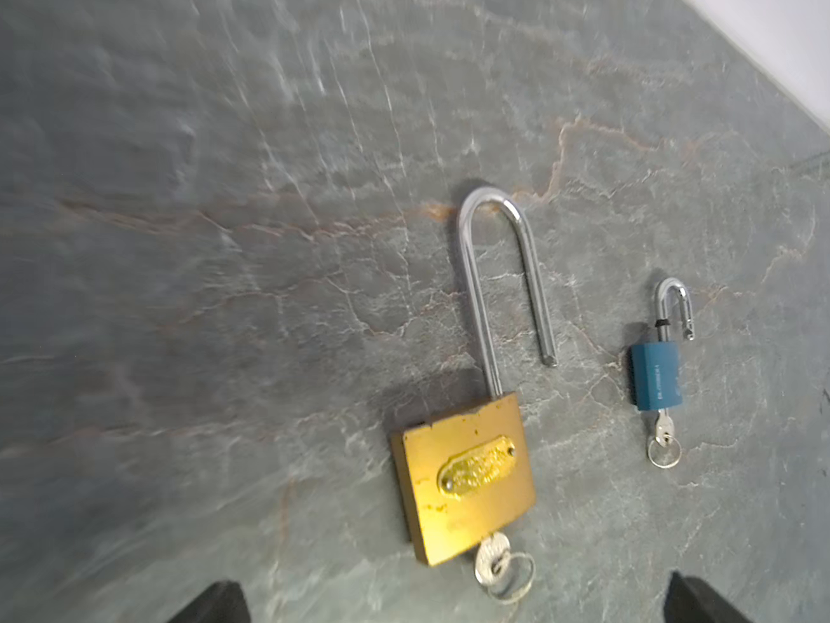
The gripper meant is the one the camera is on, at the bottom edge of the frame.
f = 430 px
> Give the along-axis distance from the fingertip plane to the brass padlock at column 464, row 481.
6.1 cm.
